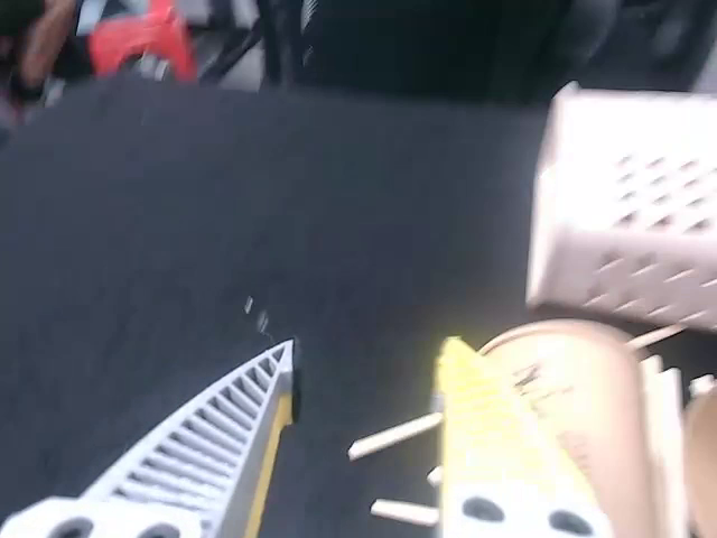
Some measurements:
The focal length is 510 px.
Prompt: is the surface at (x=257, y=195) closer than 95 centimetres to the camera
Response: yes

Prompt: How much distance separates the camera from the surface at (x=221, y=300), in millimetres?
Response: 320 millimetres

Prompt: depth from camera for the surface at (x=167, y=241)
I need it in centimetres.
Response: 36.6 centimetres

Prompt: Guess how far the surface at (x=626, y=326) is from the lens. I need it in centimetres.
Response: 26.7 centimetres

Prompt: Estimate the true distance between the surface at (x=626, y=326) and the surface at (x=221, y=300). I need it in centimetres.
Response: 23.1 centimetres

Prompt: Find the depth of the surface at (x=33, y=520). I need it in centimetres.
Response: 6.8 centimetres

